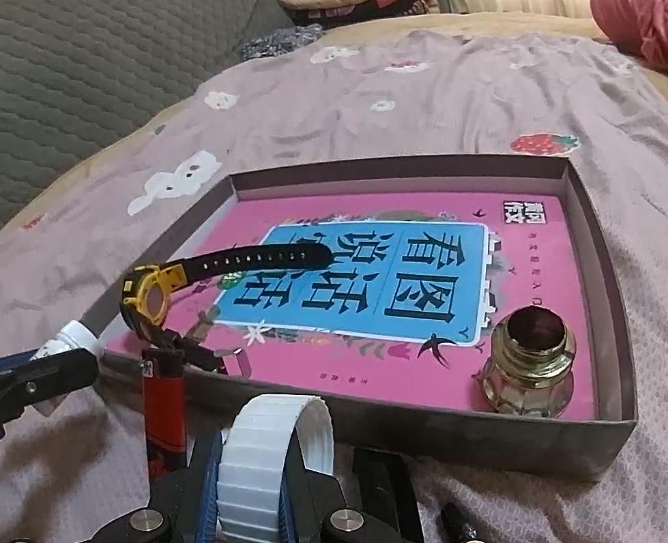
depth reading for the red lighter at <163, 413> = 170 millimeters
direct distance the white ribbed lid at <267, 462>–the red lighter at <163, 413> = 102 millimeters
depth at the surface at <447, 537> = 135 millimeters
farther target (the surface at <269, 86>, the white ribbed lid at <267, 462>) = The surface at <269, 86>
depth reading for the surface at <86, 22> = 806 millimeters
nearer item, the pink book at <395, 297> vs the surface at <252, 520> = The surface at <252, 520>
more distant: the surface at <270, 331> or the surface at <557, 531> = The surface at <270, 331>
